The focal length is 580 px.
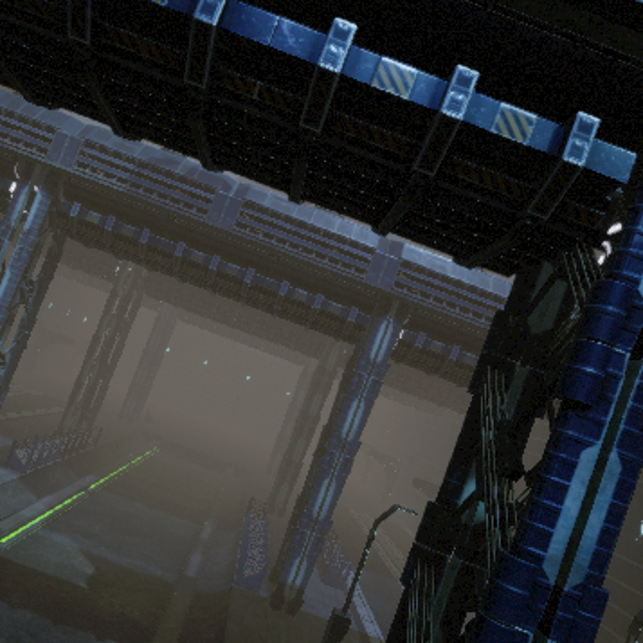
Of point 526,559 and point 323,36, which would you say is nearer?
point 526,559

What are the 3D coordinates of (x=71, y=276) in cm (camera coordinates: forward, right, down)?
(5002, -2228, -381)

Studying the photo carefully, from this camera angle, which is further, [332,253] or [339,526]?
[339,526]

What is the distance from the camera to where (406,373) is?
36958mm

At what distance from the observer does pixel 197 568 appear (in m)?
22.0

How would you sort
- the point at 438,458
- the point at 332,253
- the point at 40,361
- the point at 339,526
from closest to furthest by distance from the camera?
the point at 332,253
the point at 339,526
the point at 438,458
the point at 40,361

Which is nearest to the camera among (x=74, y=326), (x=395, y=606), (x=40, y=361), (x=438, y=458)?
(x=395, y=606)

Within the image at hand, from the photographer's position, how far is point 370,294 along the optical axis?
22167mm

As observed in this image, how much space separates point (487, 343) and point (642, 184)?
3056 millimetres

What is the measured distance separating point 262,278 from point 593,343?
15.8 metres

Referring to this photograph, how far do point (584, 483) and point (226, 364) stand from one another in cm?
7465

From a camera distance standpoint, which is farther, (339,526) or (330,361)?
(339,526)

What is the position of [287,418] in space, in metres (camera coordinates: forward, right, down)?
(50.14, -3.14, 8.76)

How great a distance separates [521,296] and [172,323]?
46817 mm

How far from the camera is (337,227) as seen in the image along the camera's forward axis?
21.2m

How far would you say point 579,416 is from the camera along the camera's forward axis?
603 centimetres

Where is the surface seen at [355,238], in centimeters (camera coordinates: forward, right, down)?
(2106, 115, -287)

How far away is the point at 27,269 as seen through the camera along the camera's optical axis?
891 inches

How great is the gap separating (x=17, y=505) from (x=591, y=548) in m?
23.2

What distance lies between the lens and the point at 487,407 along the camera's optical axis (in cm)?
806

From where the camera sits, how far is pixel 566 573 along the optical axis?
19.2 feet

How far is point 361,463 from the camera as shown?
78.2 m

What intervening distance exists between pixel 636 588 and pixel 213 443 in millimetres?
40794
